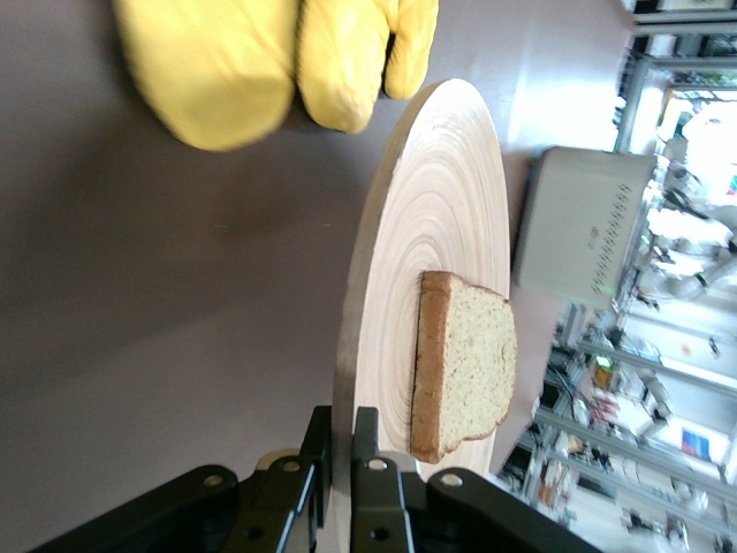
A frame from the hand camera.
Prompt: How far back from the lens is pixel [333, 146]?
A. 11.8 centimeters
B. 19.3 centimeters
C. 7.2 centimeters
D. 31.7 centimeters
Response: D

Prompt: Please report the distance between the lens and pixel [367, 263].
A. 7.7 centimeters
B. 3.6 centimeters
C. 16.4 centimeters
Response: C

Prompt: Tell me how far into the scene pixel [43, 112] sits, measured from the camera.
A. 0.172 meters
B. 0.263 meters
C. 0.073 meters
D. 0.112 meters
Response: A

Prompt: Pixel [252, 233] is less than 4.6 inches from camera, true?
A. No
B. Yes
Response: A

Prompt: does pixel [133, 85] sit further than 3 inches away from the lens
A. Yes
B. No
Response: A

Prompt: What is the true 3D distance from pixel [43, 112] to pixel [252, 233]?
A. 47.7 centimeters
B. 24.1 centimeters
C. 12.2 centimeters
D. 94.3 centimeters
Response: C

